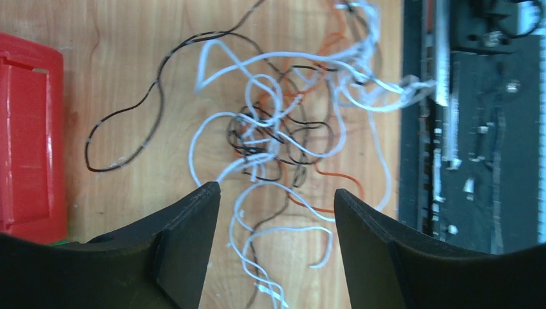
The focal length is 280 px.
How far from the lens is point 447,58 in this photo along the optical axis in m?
0.261

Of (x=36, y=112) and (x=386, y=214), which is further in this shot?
(x=386, y=214)

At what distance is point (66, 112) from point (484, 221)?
368 mm

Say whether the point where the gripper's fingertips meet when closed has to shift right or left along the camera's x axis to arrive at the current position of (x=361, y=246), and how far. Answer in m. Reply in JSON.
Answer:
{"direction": "right", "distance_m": 0.031}

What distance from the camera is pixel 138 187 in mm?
207

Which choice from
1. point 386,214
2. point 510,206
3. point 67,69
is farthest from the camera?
point 510,206

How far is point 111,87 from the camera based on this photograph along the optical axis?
0.204m

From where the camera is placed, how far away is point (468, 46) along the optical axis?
258 mm

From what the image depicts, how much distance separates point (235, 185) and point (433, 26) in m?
0.239

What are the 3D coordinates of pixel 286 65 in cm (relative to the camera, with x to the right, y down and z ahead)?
(0.7, -7.6, 22.9)

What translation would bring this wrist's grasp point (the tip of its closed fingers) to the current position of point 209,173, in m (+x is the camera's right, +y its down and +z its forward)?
(-0.053, -0.006, 0.068)

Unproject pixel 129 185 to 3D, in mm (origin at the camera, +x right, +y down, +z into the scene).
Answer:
(-111, 21, 206)

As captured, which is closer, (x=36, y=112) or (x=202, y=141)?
(x=36, y=112)

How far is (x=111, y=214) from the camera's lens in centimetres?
20.4

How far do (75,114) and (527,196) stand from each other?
1.329 ft

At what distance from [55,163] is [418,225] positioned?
0.291m

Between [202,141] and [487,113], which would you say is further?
[487,113]

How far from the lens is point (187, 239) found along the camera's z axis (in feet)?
0.323

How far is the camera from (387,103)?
24.7cm

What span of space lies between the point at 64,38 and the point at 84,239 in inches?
5.78

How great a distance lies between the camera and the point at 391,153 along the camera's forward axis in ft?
0.811

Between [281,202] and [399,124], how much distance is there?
0.127 meters

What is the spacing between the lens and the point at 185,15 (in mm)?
214

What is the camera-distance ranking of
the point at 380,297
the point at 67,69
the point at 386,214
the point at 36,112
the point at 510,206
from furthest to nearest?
the point at 510,206 → the point at 386,214 → the point at 67,69 → the point at 36,112 → the point at 380,297

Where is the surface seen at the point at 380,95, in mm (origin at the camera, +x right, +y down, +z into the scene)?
(91, -55, 246)

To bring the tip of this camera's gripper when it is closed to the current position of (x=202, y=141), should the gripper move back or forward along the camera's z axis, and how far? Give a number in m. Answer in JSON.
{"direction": "forward", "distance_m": 0.067}

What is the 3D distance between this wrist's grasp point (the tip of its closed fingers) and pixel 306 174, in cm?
8.6
